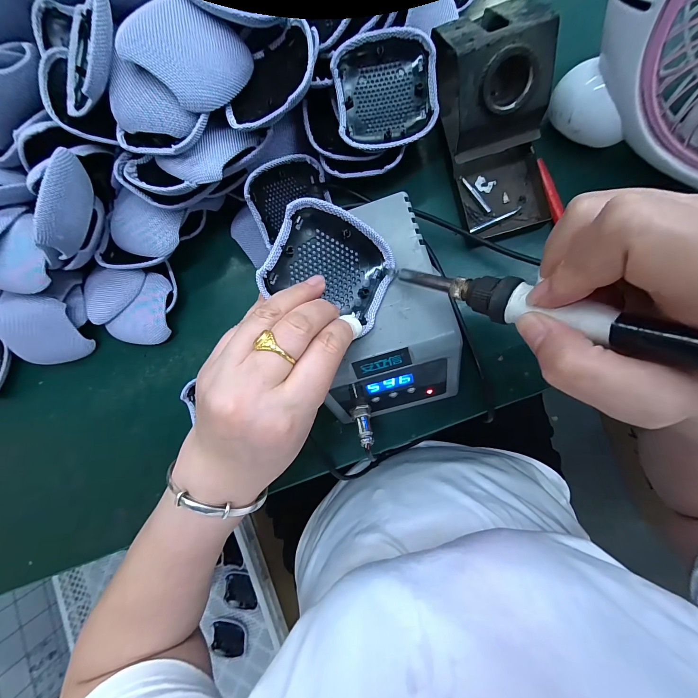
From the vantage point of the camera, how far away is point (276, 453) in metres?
0.163

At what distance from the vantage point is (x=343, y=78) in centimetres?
24.9

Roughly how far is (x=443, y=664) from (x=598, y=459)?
392 millimetres

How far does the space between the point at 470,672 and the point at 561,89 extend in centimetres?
40.7

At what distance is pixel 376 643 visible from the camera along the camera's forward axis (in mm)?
181

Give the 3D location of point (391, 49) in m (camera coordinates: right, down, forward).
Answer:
(0.034, -0.238, 0.243)

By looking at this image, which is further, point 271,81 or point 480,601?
point 271,81

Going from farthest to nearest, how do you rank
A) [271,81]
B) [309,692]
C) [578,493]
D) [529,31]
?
1. [578,493]
2. [271,81]
3. [529,31]
4. [309,692]

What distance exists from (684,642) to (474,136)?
0.344 metres

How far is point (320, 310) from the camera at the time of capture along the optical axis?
0.561ft

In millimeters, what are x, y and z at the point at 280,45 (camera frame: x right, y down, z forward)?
(-54, -237, 239)

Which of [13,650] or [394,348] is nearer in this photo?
[394,348]

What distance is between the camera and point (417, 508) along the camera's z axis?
31.6 centimetres

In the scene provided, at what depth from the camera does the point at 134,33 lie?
0.213 meters

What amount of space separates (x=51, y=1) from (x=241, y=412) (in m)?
0.386

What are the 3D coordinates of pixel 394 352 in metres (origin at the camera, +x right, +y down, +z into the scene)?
(0.031, 0.002, 0.212)

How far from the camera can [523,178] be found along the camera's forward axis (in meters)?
0.284

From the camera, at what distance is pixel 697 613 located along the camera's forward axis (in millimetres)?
175

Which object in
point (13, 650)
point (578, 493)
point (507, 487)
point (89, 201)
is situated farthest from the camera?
point (13, 650)

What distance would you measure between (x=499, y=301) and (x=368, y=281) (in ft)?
0.309

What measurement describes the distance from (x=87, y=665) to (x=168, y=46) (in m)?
0.451

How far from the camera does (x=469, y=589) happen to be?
18.9 centimetres

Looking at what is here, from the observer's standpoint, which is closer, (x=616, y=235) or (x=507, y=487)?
(x=616, y=235)
